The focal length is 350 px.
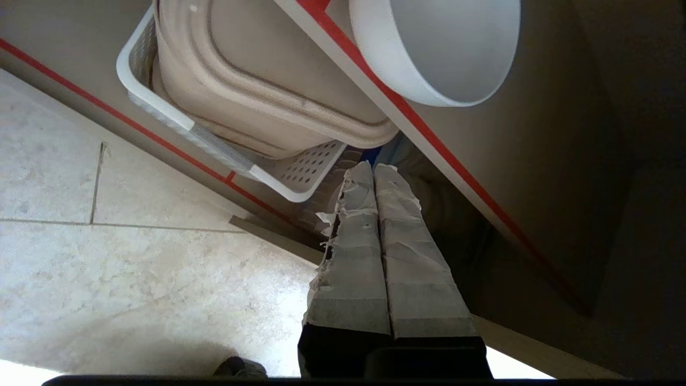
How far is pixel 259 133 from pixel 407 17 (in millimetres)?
266

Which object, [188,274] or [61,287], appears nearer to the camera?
[61,287]

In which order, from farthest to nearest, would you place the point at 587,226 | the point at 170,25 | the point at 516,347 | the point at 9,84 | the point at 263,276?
the point at 263,276
the point at 587,226
the point at 9,84
the point at 170,25
the point at 516,347

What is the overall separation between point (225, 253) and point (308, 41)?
501mm

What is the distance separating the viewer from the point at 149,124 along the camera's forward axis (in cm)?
51.0

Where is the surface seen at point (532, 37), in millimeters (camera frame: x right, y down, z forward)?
(183, -156, 336)

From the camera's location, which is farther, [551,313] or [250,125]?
[551,313]

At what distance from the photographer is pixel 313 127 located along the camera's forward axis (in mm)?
322

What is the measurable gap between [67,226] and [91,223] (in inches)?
1.21

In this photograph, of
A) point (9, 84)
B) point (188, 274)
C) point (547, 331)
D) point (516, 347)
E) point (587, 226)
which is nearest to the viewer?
point (516, 347)

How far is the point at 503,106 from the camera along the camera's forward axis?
32.2 cm

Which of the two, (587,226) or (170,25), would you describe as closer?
(170,25)

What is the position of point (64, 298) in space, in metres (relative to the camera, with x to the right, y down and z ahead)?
(-0.438, 0.159, 0.535)

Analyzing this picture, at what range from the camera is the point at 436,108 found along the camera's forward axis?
0.883ft

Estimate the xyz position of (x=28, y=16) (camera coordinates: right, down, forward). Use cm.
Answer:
(-38.9, -22.3, 42.3)

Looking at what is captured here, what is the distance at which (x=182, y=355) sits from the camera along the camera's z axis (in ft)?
2.131

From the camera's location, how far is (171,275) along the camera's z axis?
2.056 feet

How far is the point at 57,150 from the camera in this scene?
1.684ft

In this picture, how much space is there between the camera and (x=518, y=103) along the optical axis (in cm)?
33.6

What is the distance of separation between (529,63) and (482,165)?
12.0cm

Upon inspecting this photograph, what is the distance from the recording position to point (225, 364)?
2.270ft

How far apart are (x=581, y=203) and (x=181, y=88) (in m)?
0.512

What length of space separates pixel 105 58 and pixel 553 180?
60.4 centimetres
